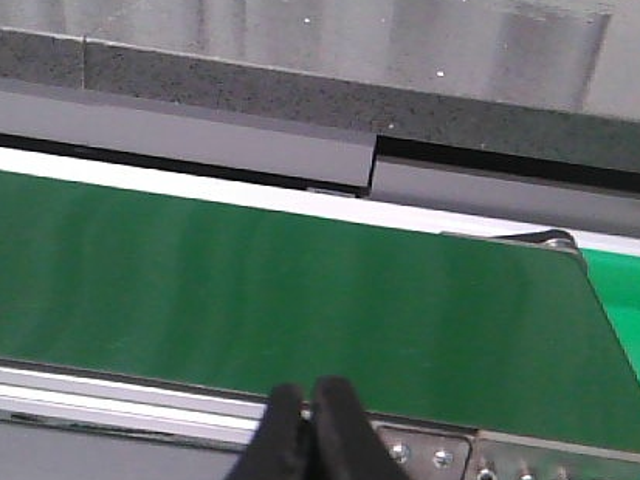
- farther from lens, the point at (411, 121) or the point at (219, 290): the point at (411, 121)
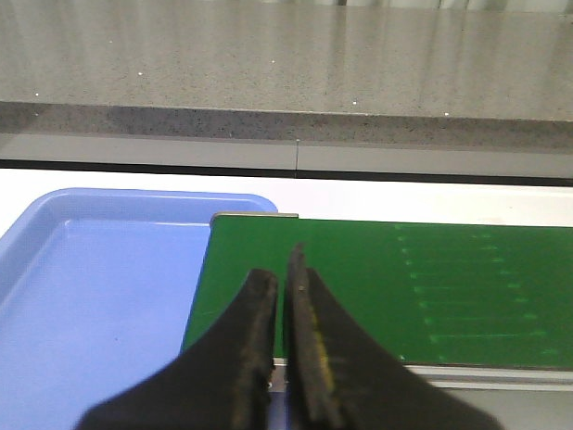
- farther from lens, the point at (262, 184) or the point at (244, 233): the point at (262, 184)
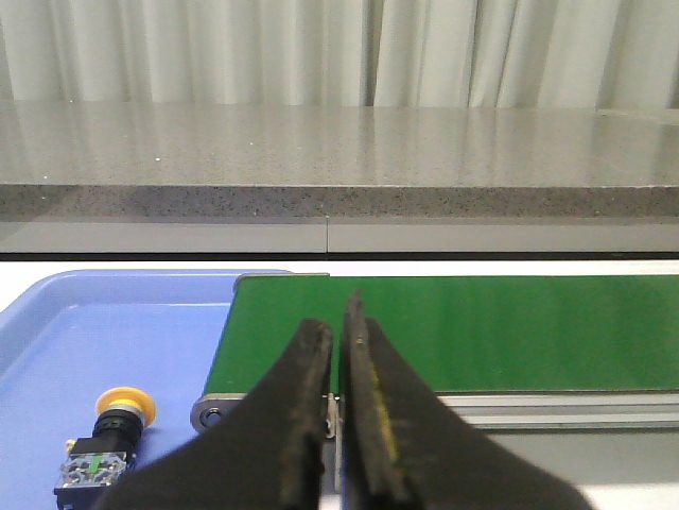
- farther from lens, the point at (230, 250) or the point at (596, 402): the point at (230, 250)
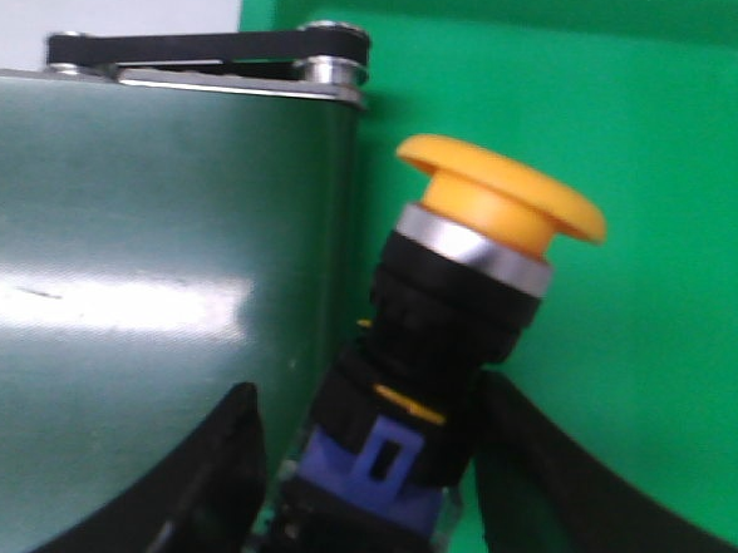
- farther from lens, the point at (650, 241) or the point at (521, 406): the point at (650, 241)
